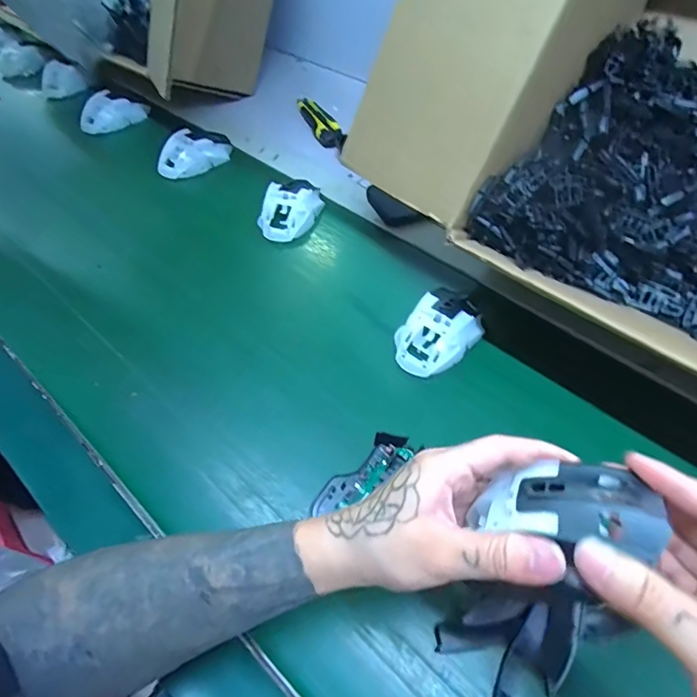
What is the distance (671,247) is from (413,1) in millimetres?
328

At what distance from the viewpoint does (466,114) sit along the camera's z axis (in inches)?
19.36

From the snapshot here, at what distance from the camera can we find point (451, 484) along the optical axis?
0.252 meters

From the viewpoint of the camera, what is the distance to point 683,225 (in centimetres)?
40.9

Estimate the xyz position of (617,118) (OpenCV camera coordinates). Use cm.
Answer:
(23.5, -20.1, 39.7)

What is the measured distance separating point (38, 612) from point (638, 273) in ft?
1.680

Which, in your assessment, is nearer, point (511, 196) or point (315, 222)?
point (511, 196)

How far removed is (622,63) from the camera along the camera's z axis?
40.0 cm

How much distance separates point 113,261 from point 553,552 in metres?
1.238

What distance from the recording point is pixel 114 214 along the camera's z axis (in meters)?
1.093

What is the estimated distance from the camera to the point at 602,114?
0.395 m

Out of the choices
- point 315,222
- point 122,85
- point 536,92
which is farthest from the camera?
point 122,85

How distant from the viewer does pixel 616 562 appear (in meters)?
0.198

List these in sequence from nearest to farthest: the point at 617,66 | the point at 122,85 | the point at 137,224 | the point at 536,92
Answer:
1. the point at 536,92
2. the point at 617,66
3. the point at 122,85
4. the point at 137,224

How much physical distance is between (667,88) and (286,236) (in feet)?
1.315

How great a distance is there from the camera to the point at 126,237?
118.5 cm

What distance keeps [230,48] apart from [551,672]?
86.4 cm

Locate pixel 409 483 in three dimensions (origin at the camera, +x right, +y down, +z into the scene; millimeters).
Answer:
(34, 74, 251)

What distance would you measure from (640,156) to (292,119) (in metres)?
0.562

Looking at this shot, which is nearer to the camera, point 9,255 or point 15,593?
point 15,593

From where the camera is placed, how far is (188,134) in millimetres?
650

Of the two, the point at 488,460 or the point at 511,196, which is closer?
the point at 488,460

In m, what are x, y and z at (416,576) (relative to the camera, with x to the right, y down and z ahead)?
(0.035, 0.117, 0.236)
